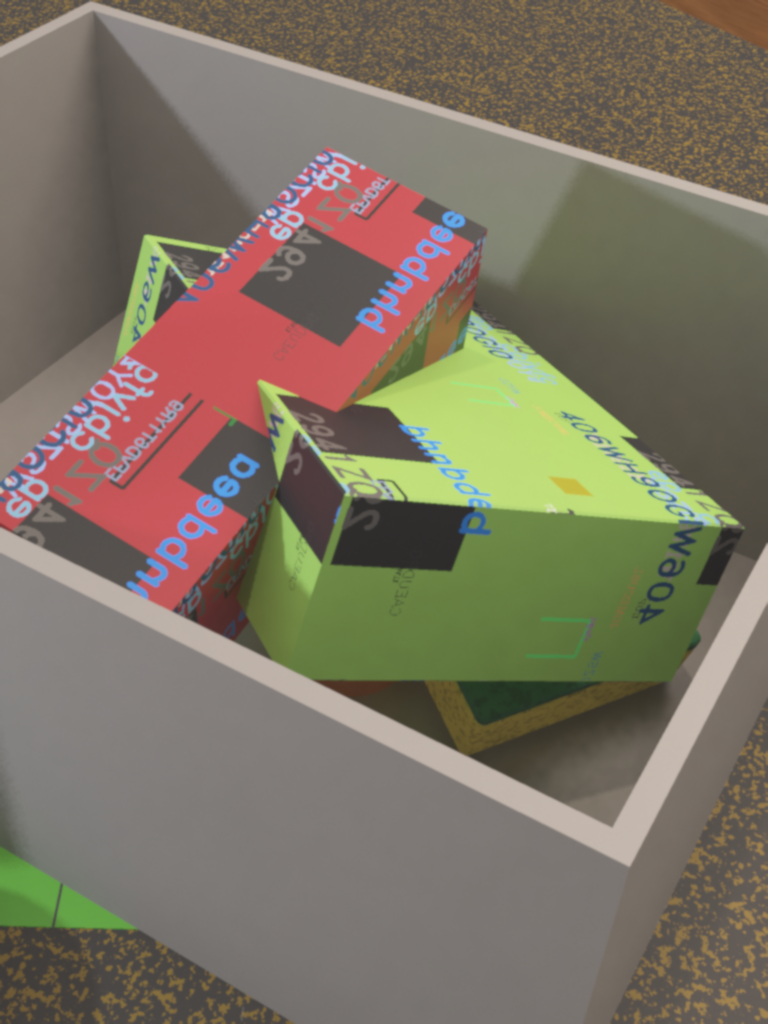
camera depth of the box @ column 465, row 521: 15 inches
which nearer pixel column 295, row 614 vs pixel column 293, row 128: pixel column 295, row 614
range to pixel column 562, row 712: 21 inches
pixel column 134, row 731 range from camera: 15 inches
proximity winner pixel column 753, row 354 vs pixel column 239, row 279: pixel column 239, row 279
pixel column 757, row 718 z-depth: 22 inches
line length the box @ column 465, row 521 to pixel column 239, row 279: 5 inches
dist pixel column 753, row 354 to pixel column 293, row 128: 9 inches
